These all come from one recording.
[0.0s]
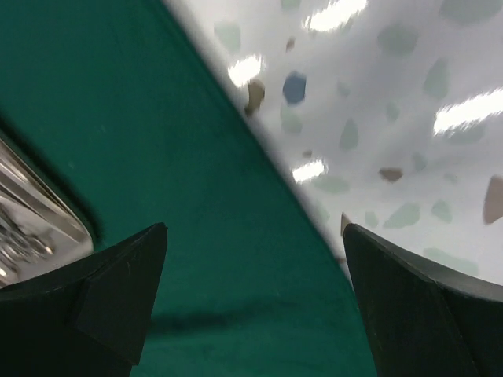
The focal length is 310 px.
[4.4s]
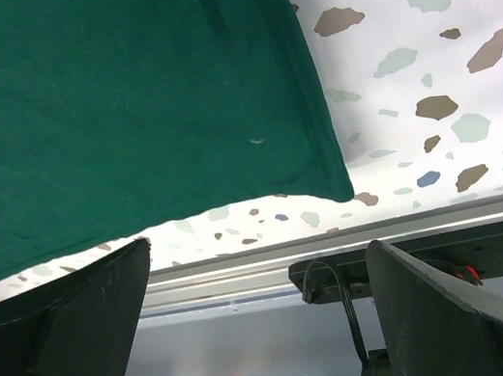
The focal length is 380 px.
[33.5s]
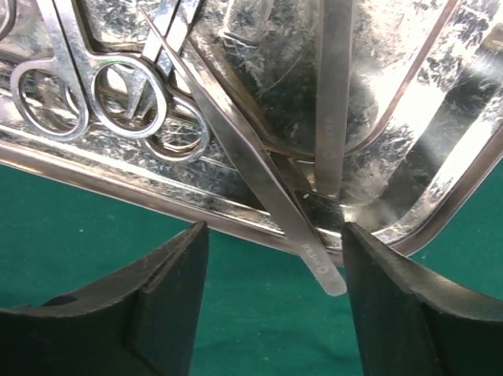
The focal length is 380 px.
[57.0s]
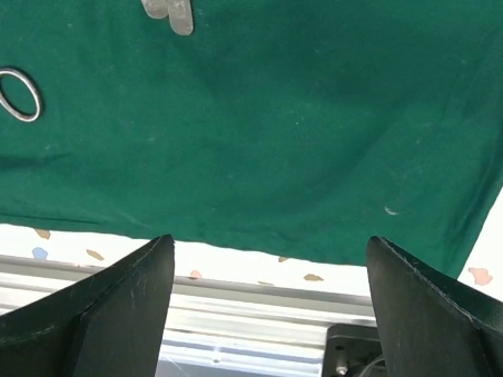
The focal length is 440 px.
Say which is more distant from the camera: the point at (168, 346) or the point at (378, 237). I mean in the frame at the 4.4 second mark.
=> the point at (168, 346)
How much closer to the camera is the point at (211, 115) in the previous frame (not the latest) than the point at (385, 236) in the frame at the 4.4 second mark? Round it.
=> 16 centimetres
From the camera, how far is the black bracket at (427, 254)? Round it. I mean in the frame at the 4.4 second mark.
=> 29 centimetres
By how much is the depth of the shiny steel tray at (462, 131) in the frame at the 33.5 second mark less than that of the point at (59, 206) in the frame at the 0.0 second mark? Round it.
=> 13 centimetres
